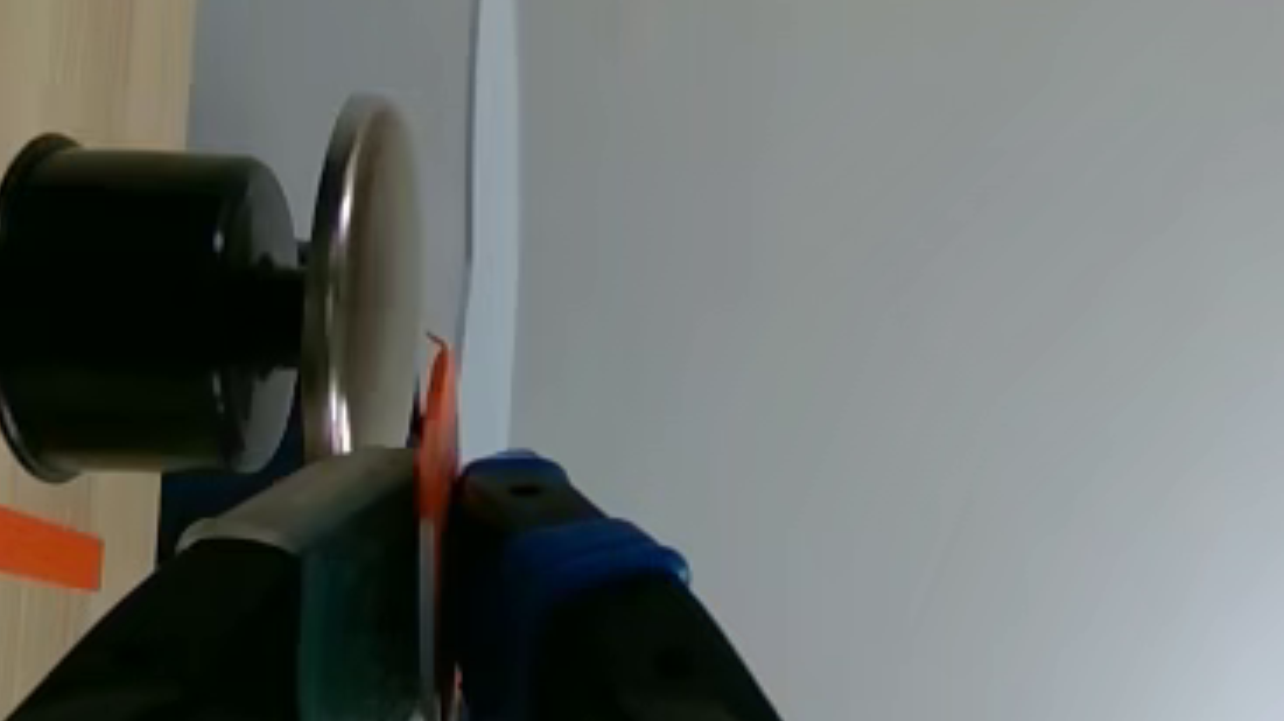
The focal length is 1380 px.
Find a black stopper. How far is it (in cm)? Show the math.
Location: (138, 281)
Opposite edges: (141, 152), (141, 467)
Span in the image = 467 − 152 = 315 px
Real span ≈ 3.4 cm
Distance from the camera = focal length × real span ÷ span in the image = 1380 × 3.4 ÷ 315 = 14.9 cm
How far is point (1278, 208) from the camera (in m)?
0.96
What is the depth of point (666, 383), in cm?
105.3
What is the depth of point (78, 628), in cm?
47.6
